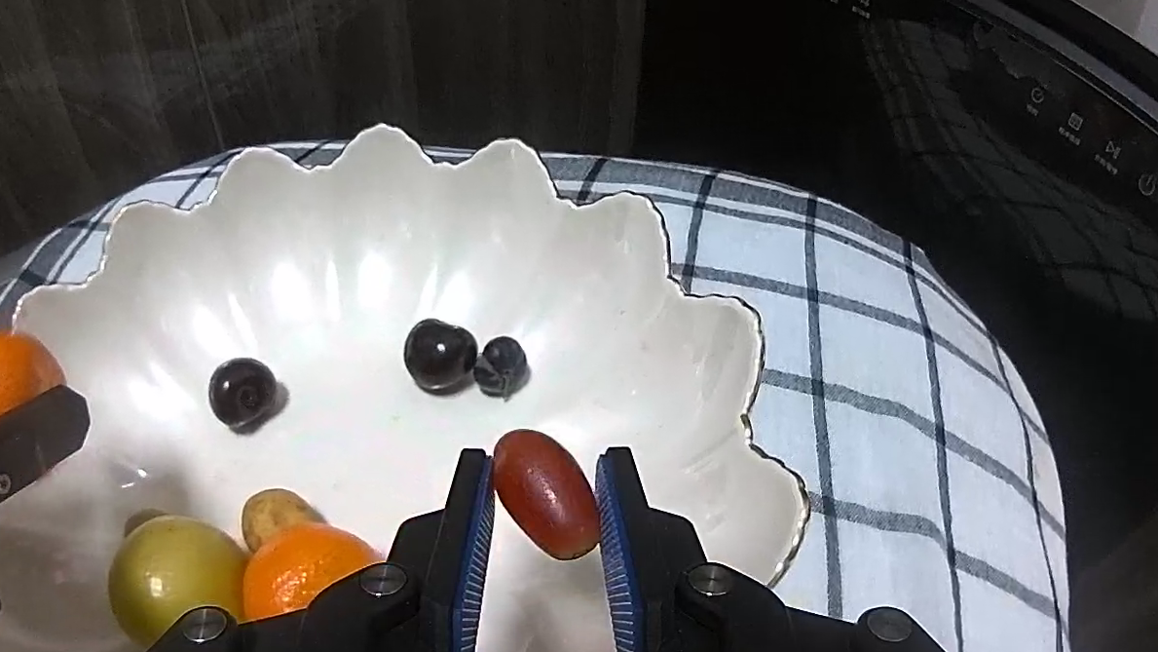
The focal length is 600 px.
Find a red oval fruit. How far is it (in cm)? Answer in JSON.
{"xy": [542, 487], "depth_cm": 11.4}
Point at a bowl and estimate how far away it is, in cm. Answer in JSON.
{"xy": [310, 272], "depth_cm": 25.6}
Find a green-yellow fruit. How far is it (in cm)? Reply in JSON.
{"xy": [174, 567], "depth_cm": 13.3}
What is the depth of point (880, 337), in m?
0.249
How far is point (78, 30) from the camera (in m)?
0.311
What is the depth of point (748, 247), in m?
0.297
